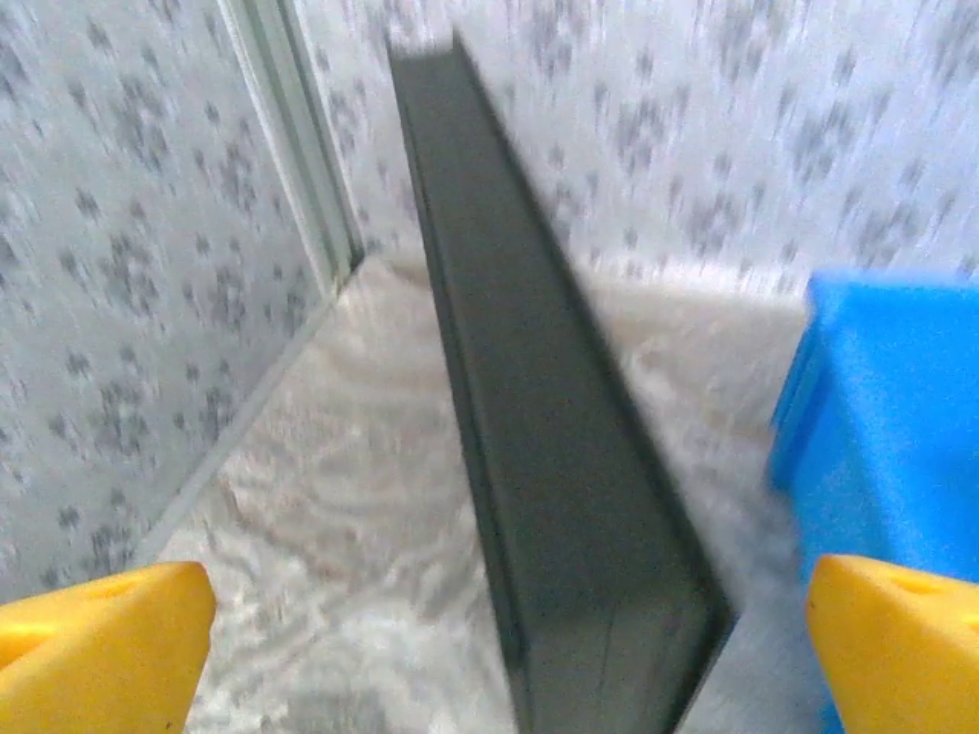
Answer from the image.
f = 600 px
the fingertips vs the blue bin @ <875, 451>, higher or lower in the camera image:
Lower
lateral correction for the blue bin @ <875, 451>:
Right
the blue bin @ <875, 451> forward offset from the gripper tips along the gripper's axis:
11 cm
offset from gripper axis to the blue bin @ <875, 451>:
13 cm right, 4 cm down
